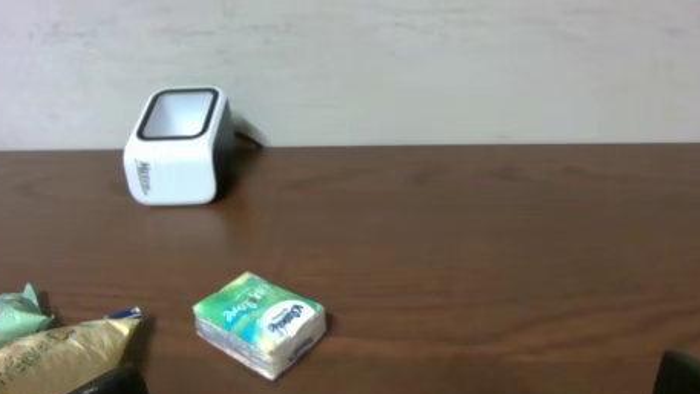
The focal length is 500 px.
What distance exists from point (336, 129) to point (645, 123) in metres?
0.367

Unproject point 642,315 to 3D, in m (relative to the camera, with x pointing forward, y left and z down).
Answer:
(0.321, -0.201, 0.081)

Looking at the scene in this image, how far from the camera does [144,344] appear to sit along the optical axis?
34.3 centimetres

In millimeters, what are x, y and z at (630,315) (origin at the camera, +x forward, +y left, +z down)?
(323, -193, 81)

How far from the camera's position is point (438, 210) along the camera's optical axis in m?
0.468

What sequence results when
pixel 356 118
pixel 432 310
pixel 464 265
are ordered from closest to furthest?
pixel 432 310, pixel 464 265, pixel 356 118

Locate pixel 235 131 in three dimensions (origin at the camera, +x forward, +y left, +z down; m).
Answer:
(0.629, 0.139, -0.080)

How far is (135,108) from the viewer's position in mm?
630

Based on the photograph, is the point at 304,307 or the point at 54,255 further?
the point at 54,255

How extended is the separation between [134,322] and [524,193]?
0.359 meters

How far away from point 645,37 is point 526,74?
0.130 meters

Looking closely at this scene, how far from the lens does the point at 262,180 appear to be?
555 mm

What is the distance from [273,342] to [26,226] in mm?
346

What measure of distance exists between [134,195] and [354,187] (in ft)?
0.714

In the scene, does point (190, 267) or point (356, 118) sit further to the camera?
point (356, 118)

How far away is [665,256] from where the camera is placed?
1.233 feet

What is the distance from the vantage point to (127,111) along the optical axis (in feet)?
2.080

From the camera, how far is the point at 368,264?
40.0 centimetres

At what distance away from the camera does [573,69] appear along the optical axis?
0.544m

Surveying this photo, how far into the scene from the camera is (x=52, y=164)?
0.638 metres

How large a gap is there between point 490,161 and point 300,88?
23.5 cm

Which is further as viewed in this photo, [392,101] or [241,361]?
[392,101]

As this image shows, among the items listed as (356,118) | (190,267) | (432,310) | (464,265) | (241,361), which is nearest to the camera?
(241,361)
